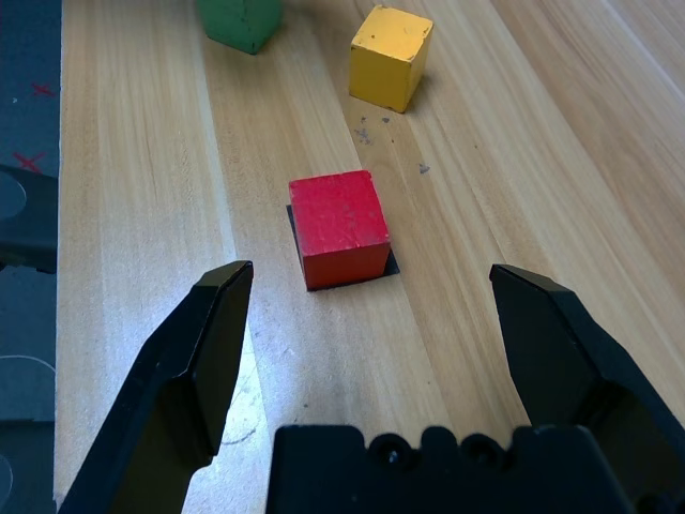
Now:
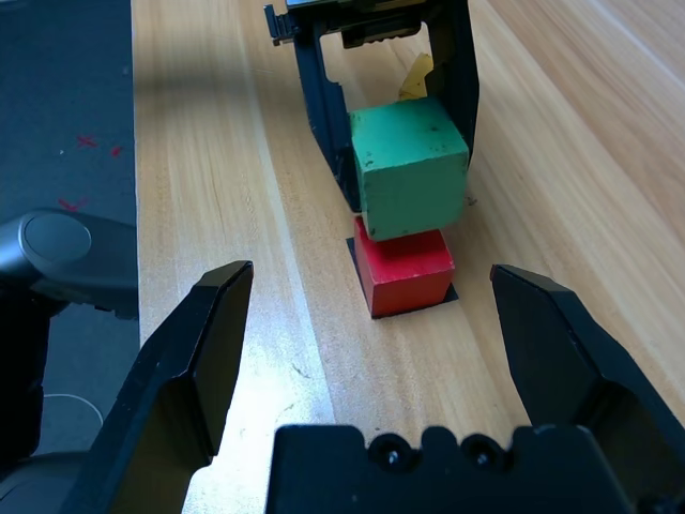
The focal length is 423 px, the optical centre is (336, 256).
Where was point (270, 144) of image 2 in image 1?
[212, 98]
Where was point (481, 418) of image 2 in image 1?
[413, 395]
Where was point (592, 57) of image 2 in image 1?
[562, 21]
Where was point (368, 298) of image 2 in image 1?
[305, 269]
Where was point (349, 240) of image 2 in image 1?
[289, 207]
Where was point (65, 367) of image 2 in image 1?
[21, 328]
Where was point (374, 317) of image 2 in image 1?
[309, 290]
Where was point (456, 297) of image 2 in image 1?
[397, 271]
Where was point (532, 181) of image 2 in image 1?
[487, 151]
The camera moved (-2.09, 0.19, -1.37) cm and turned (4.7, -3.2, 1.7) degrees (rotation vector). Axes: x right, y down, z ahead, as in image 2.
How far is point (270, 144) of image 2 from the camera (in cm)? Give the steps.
In image 1: (212, 98)
Lens distortion: small
Corrected for the turn = (212, 98) rotated by (-4.7, 3.2, -1.7) degrees = (236, 142)
Parallax in x = 236 - 270 = -34 px
Pixels from centre = 236 - 336 = -100 px
Depth = (focal length · move right - pixels from centre · move ahead) / parallax = (423 · (-2.09) - (-100) · (-1.37)) / (-34) = (-884.07 - 137) / (-34) = -1021.07 / (-34) = 30.0 cm
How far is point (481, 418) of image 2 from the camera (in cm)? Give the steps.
In image 1: (413, 395)
Lens distortion: small
Corrected for the turn = (413, 395) rotated by (-4.7, 3.2, -1.7) degrees = (445, 434)
Parallax in x = 445 - 481 = -36 px
Pixels from centre = 445 - 336 = 109 px
Depth = (focal length · move right - pixels from centre · move ahead) / parallax = (423 · (-2.09) - 109 · (-1.37)) / (-36) = (-884.07 - (-149.33)) / (-36) = -734.74 / (-36) = 20.4 cm
